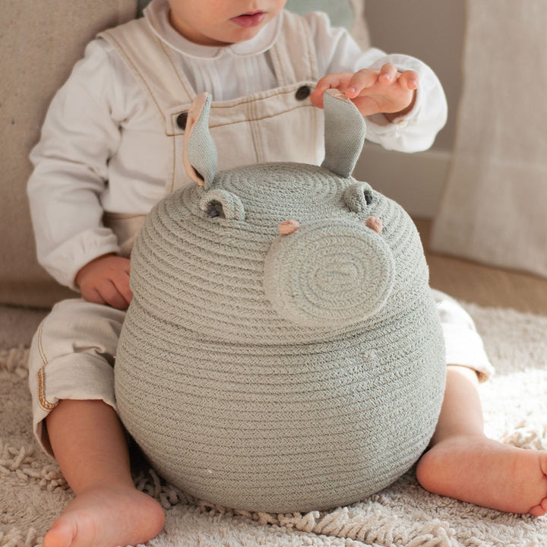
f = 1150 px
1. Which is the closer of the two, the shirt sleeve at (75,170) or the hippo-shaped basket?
hippo-shaped basket
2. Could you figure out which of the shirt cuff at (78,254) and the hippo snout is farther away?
shirt cuff
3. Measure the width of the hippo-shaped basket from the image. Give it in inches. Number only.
10.5
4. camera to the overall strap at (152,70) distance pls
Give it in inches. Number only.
46.8
